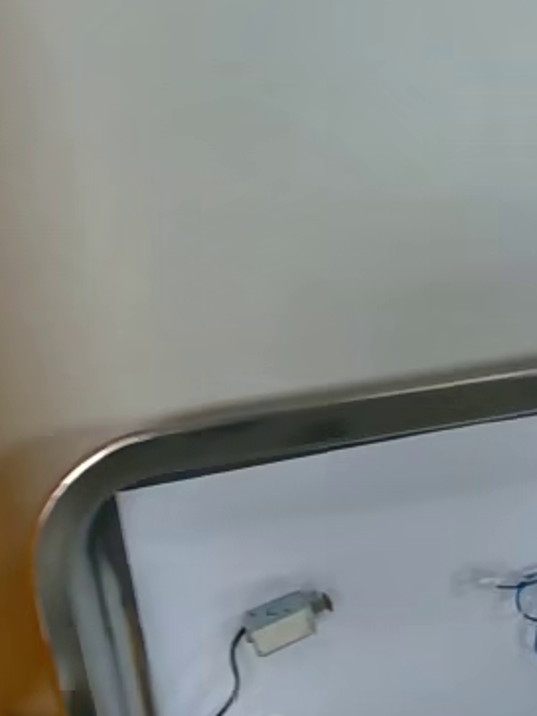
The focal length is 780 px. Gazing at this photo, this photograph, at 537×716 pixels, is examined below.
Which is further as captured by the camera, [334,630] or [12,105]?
[334,630]

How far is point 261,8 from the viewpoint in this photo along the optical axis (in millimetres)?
210

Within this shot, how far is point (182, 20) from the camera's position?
20.7 cm

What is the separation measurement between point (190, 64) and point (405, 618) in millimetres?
183

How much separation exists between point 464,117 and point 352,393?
0.086m

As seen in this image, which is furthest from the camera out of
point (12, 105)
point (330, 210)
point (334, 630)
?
point (334, 630)

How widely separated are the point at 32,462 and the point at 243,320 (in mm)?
74

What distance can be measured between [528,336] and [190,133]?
119mm

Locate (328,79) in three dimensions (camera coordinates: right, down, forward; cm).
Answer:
(1.6, -7.5, 21.7)

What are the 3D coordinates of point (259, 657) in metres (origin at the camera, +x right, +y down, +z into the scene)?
(-0.003, 0.098, 0.247)

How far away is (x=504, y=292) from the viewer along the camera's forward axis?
0.239m

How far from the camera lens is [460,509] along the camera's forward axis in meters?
0.249

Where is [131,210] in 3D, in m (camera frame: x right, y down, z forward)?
(-0.037, -0.040, 0.215)

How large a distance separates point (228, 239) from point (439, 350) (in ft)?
0.239

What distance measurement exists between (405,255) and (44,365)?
109 mm

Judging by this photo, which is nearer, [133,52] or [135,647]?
[133,52]

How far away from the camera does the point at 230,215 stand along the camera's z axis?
0.219 metres

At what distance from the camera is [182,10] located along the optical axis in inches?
8.14

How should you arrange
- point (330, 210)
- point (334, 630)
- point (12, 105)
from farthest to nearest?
point (334, 630) → point (330, 210) → point (12, 105)

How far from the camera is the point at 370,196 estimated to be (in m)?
0.225

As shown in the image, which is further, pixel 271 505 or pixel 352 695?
pixel 352 695

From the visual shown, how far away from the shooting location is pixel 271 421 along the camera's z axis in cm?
20.5

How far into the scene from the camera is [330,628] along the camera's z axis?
25.0 centimetres
